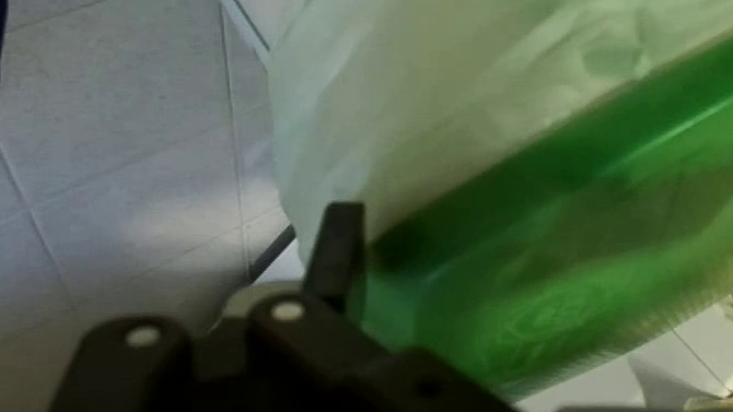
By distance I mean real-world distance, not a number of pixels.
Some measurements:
From pixel column 106, row 83 to pixel column 21, row 168 it is 5.5 cm.
The camera is separated from pixel column 21, row 168 by 36.7 cm.
The actual distance between pixel column 90, row 27 and pixel column 41, row 157 is close to 7.2 cm.
